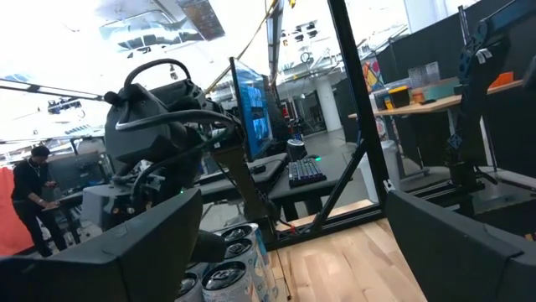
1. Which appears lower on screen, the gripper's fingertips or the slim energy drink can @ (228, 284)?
the slim energy drink can @ (228, 284)
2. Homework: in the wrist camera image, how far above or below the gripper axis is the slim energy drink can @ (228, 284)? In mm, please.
183 down
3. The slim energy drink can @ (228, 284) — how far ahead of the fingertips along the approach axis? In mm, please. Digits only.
135
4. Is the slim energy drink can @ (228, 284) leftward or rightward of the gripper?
left
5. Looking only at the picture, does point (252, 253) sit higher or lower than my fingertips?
lower
